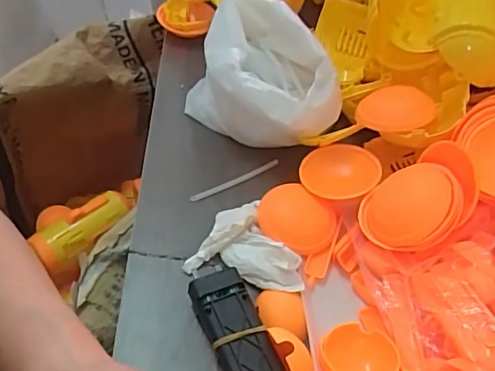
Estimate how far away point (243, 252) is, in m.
0.341
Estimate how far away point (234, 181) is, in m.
0.389
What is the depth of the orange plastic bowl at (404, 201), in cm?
32.9
